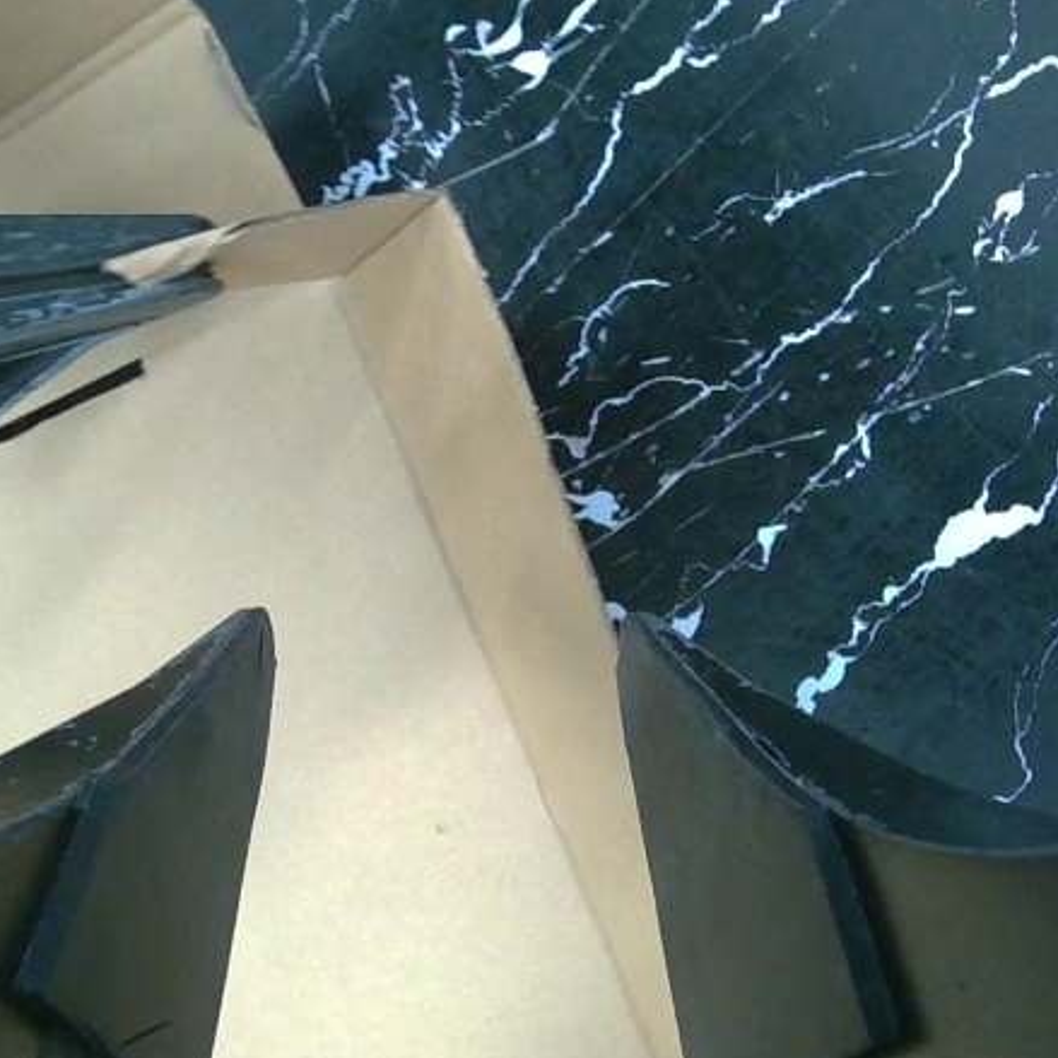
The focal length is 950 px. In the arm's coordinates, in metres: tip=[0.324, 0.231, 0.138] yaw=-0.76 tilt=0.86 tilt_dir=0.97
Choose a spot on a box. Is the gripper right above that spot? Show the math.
Box: pixel (324, 454)
Going straight down, the gripper lands at: (528, 561)
Gap right in the picture ≈ -0.050 m
Gap up in the picture ≈ 0.031 m
Picture right, in the arm's axes = (cos(yaw), sin(yaw)) = (cos(-0.76), sin(-0.76)) = (0.725, -0.689)
Picture up, in the arm's axes = (-sin(yaw), cos(yaw)) = (0.689, 0.725)
Move = gap right × picture right + gap up × picture up = -0.050 × (0.725, -0.689) + 0.031 × (0.689, 0.725) = (-0.015, 0.057) m
Goal = tip + move = (0.324, 0.231) + (-0.015, 0.057) = (0.309, 0.288) m
Length of the move = √((-0.015)² + 0.057²) = 0.059 m
Lined up (within 0.02 m)? 0.059 ≥ 0.02, so no
